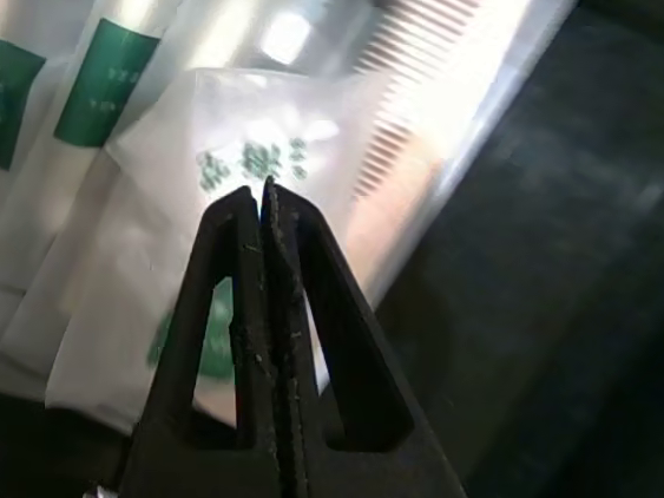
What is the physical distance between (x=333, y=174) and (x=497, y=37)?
48 millimetres

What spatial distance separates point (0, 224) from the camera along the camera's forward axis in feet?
0.573

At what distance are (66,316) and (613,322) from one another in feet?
0.453

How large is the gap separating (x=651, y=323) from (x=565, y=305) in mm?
22

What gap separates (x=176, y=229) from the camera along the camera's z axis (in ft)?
0.556

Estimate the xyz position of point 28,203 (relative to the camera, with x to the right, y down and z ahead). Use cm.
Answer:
(-7.2, -1.1, 17.3)

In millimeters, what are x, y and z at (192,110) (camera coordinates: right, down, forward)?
(-30, -29, 161)

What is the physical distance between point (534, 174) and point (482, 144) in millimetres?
15

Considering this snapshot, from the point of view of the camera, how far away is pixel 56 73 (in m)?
0.164

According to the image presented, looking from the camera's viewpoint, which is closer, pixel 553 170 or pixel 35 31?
pixel 35 31

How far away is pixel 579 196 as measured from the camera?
197 mm

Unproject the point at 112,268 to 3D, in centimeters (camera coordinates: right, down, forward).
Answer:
(-5.2, 0.5, 17.7)

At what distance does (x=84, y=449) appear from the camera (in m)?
0.189

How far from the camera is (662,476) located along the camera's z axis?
0.194 metres

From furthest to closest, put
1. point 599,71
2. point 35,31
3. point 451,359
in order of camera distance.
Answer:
point 451,359 > point 599,71 > point 35,31

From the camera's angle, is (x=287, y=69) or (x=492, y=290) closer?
(x=287, y=69)

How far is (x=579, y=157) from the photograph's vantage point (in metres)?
0.193

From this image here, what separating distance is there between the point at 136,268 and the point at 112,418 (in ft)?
0.145

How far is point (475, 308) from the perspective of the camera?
0.671ft

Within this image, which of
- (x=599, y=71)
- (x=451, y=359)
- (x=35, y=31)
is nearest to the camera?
(x=35, y=31)

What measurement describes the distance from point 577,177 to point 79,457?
139 millimetres

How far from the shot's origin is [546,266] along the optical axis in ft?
0.664

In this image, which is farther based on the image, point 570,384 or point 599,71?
point 570,384
